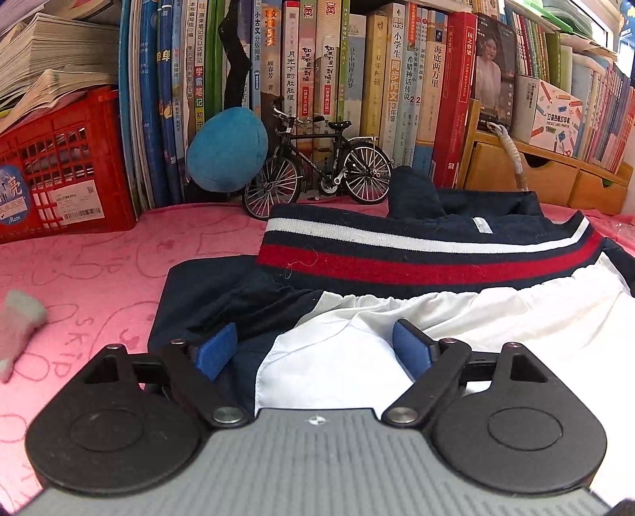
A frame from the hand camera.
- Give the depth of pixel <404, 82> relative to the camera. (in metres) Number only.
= 0.276
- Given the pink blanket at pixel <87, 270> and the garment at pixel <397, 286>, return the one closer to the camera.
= garment
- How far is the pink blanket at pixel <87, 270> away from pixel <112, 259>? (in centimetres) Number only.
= 2.5
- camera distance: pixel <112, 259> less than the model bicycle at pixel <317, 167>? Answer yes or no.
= Yes
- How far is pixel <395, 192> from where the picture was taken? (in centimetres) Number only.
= 21.6
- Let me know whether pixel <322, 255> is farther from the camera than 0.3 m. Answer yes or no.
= No
